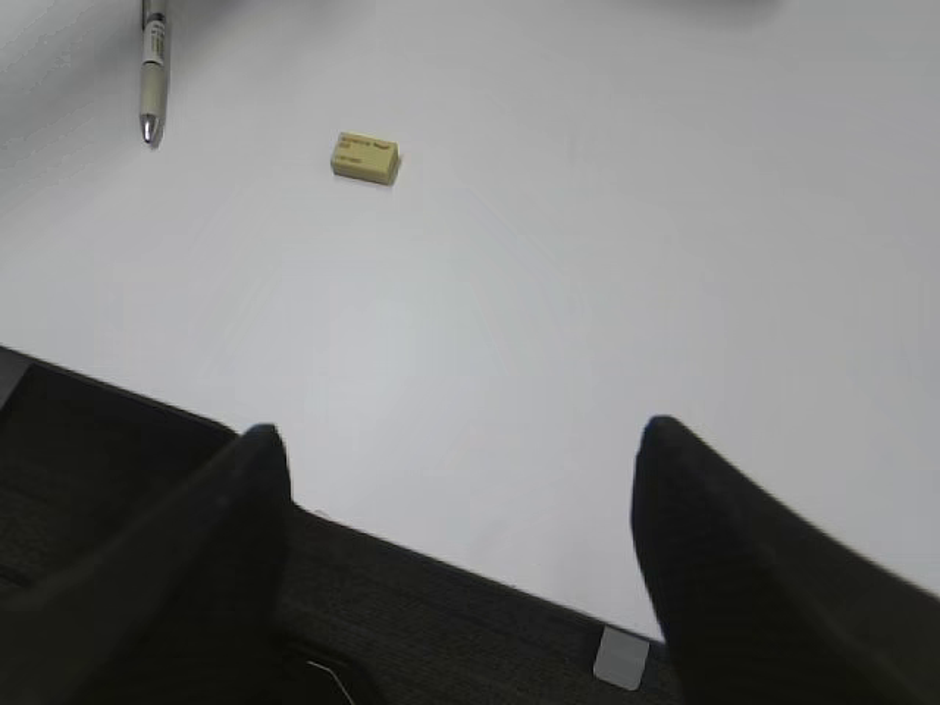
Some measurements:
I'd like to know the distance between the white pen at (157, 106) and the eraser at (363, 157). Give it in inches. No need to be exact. 5 inches
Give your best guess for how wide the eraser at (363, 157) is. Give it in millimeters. 24 millimeters
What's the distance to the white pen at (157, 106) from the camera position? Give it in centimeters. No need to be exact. 40 centimeters
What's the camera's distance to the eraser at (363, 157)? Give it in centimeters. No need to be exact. 38 centimeters
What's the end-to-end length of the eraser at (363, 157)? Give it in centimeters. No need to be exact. 3 centimeters
